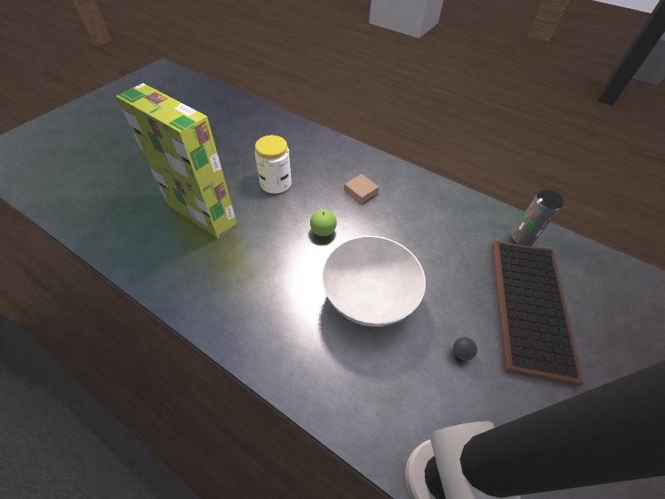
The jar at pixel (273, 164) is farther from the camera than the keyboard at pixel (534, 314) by 4.9 inches.
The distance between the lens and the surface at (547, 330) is 26.8 inches.
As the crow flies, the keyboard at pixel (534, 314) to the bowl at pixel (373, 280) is 12.5 inches.
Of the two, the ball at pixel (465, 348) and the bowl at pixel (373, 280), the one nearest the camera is the ball.
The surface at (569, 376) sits 24.8 inches from the camera.
